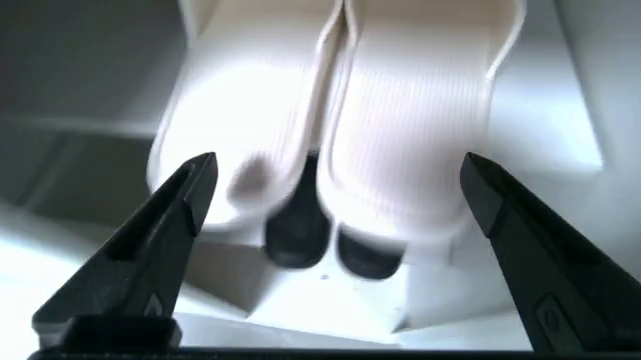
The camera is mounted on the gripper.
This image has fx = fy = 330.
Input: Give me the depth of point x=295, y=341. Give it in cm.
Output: The depth is 49.3 centimetres.
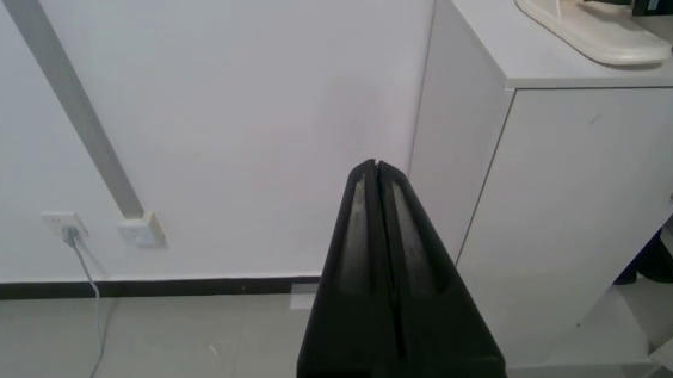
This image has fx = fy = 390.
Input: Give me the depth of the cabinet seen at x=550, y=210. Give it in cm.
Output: The depth is 39.7 centimetres.
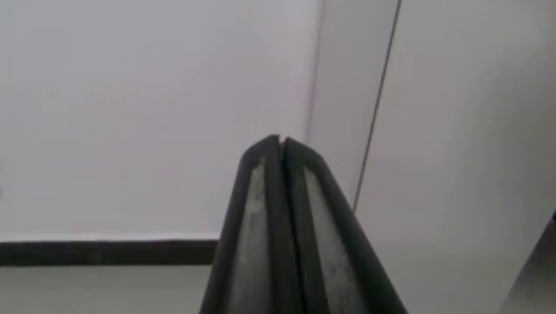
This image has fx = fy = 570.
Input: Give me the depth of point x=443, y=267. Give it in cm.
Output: The depth is 71.1 centimetres.
